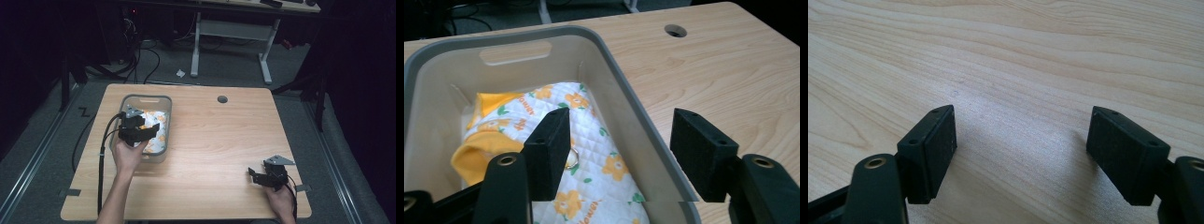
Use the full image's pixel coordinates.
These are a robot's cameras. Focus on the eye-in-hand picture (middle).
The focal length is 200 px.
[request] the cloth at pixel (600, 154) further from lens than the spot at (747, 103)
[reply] No
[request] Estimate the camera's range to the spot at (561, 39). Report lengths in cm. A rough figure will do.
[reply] Its depth is about 26 cm.
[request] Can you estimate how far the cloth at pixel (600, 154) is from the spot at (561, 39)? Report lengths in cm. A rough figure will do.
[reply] Estimated: 15 cm.
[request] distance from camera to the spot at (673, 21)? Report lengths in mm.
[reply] The depth is 455 mm.
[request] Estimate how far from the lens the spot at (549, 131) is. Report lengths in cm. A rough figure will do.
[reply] That's 8 cm.
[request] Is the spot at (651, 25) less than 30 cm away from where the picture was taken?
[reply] No
